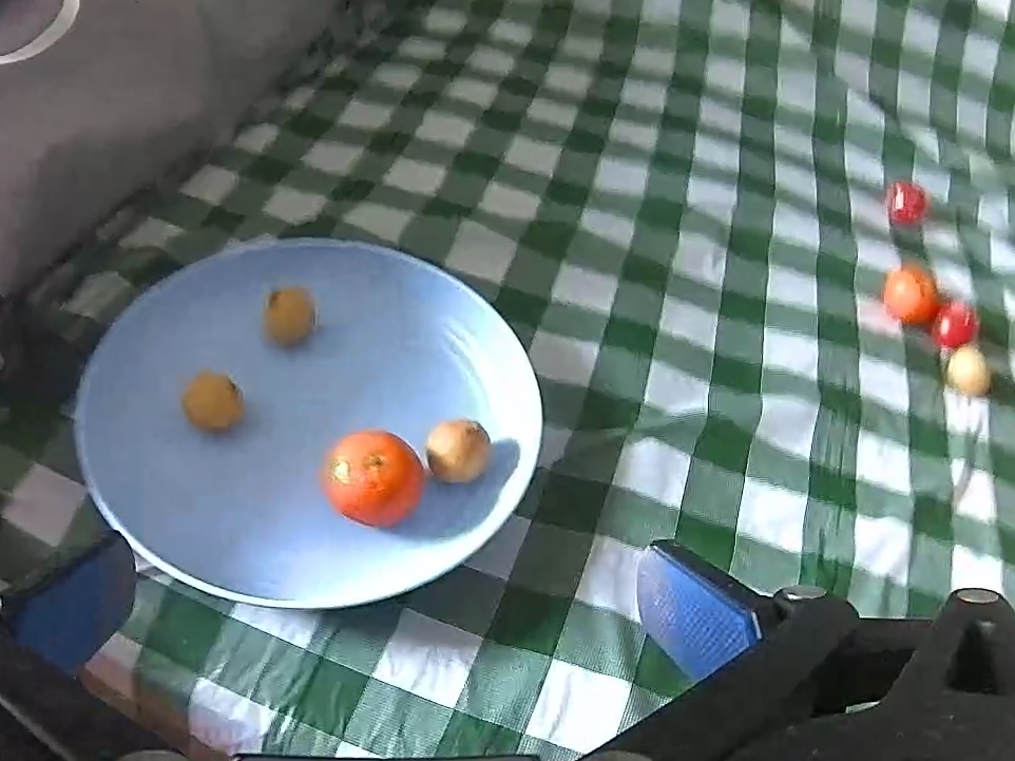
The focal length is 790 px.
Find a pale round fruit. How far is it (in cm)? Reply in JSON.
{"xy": [458, 450], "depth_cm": 31.7}
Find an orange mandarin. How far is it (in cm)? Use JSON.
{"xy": [374, 476], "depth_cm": 30.1}
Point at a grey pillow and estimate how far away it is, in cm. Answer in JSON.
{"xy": [81, 73], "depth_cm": 36.2}
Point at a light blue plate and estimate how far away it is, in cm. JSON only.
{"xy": [271, 558], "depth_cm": 30.0}
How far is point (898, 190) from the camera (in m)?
0.466
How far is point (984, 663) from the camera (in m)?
0.066
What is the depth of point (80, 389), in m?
0.322
